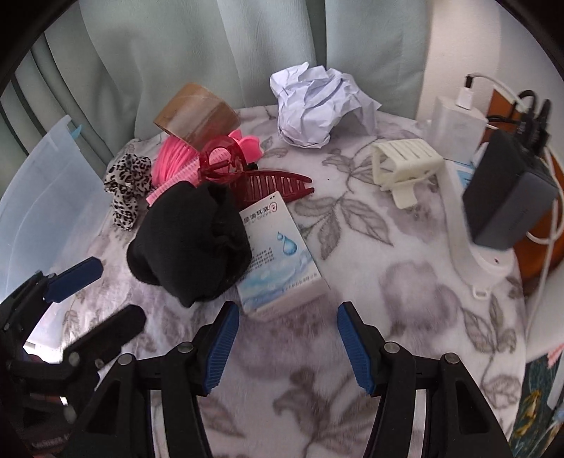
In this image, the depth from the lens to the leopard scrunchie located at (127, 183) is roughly 172 mm.
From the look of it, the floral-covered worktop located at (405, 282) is 129 mm from the camera.
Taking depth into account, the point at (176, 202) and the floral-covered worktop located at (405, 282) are 152 mm apart.
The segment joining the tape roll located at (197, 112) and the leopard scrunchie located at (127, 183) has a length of 103 mm.
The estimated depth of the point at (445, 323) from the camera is 108 mm.
